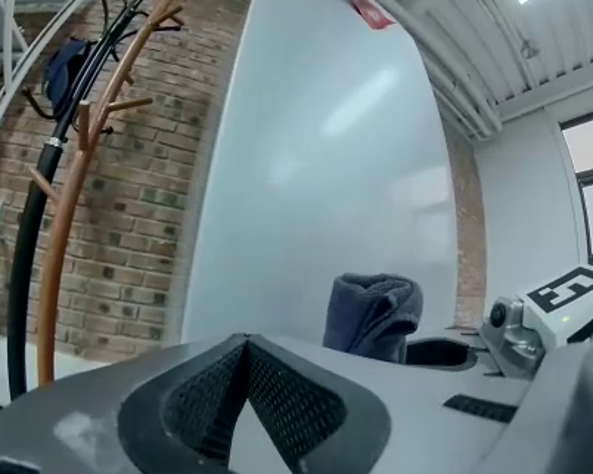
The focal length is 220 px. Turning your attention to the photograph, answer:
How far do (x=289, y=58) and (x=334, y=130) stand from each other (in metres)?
0.113

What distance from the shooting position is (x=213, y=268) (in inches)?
6.71

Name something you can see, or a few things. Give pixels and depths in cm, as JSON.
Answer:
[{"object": "cloth", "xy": [370, 316], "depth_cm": 13.4}]

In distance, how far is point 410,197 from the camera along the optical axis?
0.343 m

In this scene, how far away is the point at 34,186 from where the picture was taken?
28.0 cm

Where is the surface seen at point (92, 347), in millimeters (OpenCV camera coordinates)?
(-643, 385, 499)

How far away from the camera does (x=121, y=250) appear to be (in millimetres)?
588

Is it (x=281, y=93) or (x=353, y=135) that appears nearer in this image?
(x=281, y=93)

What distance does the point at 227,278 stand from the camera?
17.6 centimetres

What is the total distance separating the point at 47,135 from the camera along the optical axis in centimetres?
44.2

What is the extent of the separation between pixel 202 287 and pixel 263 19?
1.153 feet

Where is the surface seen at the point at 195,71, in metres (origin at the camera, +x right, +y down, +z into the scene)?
(-0.408, -0.734, 0.769)

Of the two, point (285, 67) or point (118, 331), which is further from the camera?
point (118, 331)

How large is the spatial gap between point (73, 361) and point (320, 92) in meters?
0.986

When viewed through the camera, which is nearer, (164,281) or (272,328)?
(272,328)

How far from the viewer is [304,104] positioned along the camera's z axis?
0.803 feet

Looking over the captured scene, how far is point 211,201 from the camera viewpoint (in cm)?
17.5

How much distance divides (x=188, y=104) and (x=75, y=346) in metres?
1.006
